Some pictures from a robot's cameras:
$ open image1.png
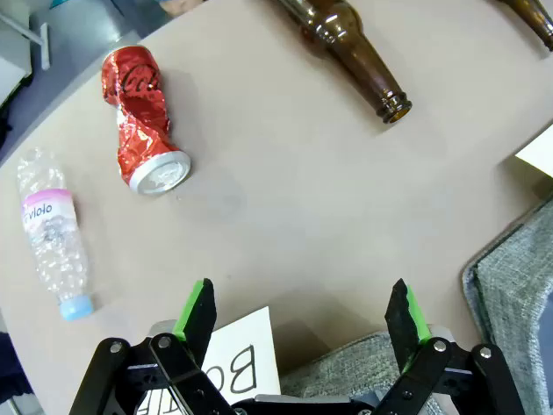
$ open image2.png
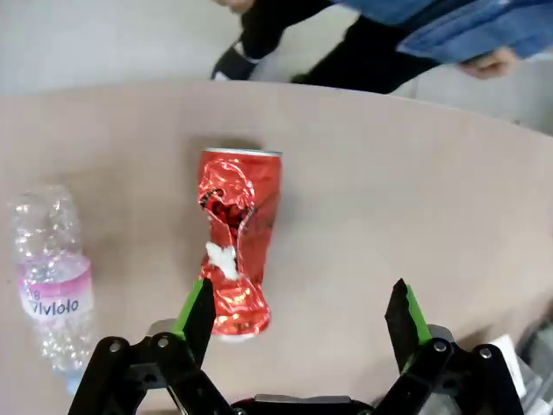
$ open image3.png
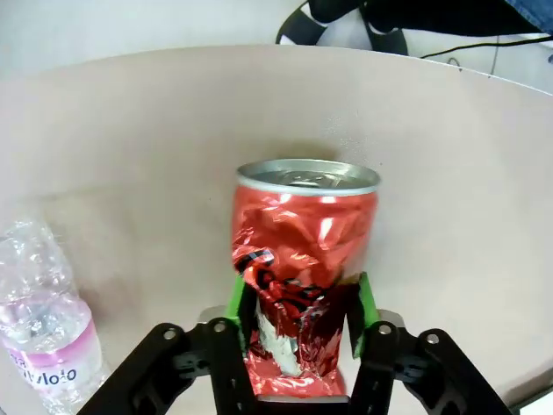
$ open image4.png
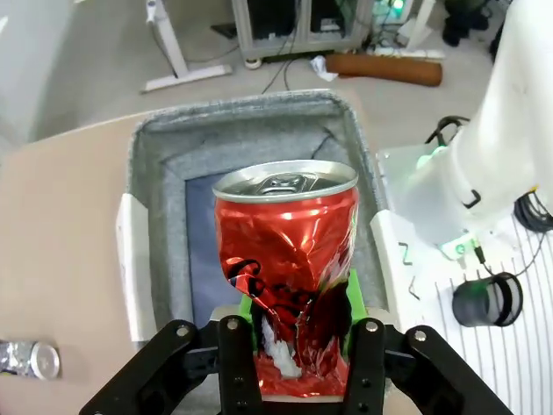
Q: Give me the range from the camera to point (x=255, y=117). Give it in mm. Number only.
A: 320
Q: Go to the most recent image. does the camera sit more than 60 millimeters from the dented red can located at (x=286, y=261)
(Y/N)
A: Y
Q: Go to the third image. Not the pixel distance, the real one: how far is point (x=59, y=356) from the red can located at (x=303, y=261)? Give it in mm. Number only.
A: 126
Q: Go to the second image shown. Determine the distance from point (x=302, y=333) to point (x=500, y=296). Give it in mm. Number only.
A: 311
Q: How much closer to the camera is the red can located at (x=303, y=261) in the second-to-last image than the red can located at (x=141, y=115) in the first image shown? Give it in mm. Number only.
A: 123
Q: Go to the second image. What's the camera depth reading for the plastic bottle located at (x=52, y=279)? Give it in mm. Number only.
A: 163
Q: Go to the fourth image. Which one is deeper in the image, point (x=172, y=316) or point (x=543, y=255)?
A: point (x=543, y=255)
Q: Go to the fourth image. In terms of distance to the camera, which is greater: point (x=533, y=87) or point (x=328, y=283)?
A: point (x=533, y=87)
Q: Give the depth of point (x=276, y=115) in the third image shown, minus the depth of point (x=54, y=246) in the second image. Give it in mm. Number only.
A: -47
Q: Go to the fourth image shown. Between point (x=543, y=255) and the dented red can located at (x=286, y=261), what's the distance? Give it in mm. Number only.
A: 658
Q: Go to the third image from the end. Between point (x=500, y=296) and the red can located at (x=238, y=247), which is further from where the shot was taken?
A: point (x=500, y=296)
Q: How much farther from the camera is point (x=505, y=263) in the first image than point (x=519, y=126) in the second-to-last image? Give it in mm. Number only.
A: 38
